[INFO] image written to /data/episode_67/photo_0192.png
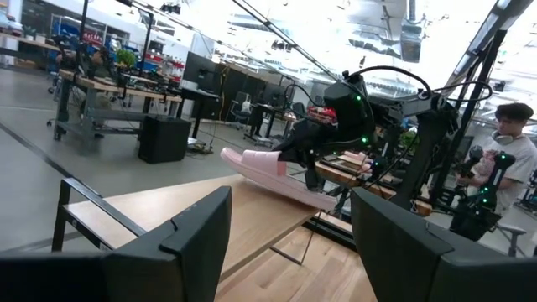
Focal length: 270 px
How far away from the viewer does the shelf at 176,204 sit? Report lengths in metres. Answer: 0.40
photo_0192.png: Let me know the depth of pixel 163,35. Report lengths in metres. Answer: 4.56
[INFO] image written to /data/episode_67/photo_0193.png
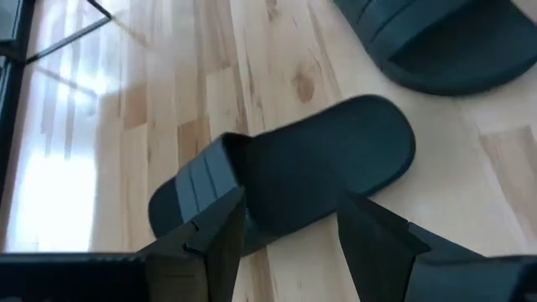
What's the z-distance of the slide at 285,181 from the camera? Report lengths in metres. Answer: 0.21
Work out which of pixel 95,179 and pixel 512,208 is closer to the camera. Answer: pixel 512,208
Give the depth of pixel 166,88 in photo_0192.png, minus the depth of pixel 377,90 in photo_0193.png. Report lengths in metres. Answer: 3.54
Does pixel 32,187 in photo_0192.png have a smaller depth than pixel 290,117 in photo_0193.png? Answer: nope
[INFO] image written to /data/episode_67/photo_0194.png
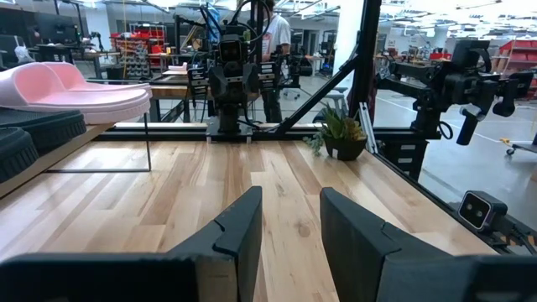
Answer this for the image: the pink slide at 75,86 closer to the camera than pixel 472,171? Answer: yep
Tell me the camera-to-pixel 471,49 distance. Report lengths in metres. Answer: 0.68
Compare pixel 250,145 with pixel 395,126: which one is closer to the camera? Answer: pixel 250,145
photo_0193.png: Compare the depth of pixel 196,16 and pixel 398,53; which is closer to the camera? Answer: pixel 398,53
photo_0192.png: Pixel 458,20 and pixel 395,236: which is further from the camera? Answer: pixel 458,20
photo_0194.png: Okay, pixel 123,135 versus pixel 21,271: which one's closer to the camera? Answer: pixel 21,271
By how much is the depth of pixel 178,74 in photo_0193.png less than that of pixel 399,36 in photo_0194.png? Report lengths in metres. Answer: 4.02
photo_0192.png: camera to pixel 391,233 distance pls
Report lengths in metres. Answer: 0.07
